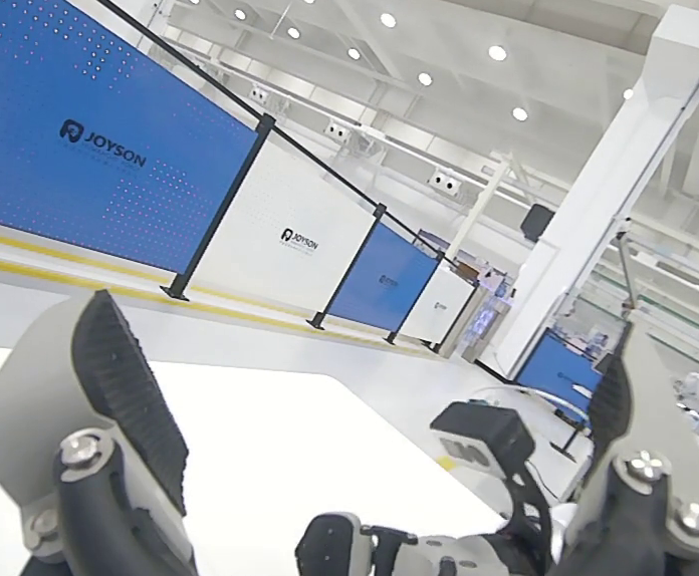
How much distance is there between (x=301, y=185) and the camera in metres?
3.170

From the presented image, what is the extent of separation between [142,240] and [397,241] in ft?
7.643

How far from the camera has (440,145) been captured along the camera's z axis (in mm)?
6327

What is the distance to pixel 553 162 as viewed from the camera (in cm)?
573.4

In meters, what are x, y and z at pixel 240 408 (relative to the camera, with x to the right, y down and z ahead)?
(-0.144, 0.160, 0.642)

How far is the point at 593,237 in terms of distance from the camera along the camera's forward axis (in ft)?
11.345

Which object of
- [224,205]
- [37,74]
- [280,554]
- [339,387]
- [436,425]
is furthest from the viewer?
[224,205]

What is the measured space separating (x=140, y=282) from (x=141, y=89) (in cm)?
99.3

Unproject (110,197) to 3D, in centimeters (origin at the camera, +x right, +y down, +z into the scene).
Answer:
(-110.3, -42.0, 231.4)

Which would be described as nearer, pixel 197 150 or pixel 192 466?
pixel 192 466

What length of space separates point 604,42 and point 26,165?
14.007ft

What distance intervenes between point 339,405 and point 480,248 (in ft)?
18.733

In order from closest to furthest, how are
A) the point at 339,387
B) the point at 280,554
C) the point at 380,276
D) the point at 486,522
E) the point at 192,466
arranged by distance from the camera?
the point at 280,554 → the point at 192,466 → the point at 486,522 → the point at 339,387 → the point at 380,276

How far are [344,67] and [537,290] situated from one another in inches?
174.96

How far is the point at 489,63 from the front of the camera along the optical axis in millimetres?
5156

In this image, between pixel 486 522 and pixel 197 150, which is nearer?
pixel 486 522

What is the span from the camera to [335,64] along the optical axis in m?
6.605

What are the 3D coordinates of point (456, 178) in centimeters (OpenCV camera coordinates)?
(137.6, -141.6, 615.6)

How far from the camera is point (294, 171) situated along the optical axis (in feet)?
10.082

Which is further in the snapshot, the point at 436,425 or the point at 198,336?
the point at 198,336

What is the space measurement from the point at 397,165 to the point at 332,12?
2.095m

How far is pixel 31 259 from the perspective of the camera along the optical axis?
215.8 centimetres

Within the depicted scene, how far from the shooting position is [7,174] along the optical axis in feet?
6.445
